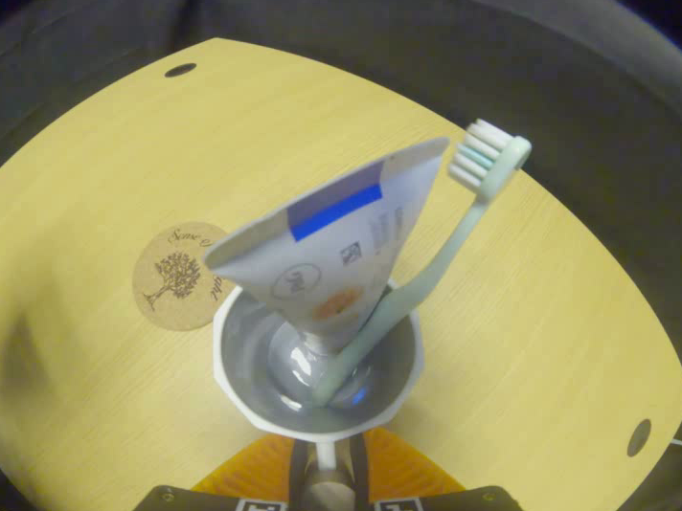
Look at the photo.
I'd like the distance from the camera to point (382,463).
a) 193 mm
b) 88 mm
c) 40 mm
b)
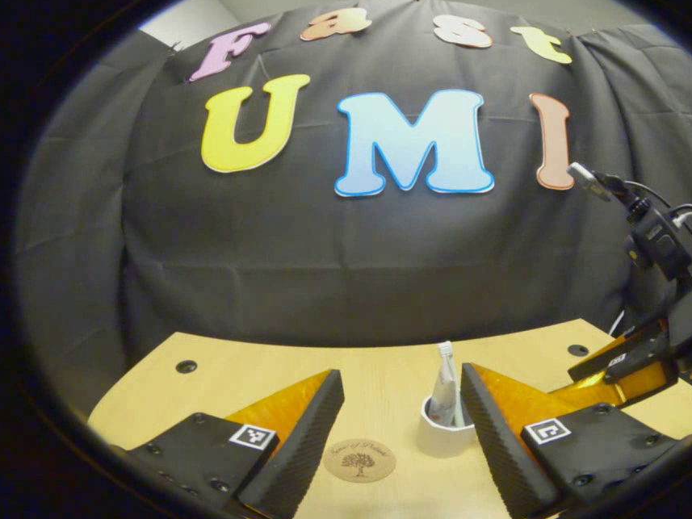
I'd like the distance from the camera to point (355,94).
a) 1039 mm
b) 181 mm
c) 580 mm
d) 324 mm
c)
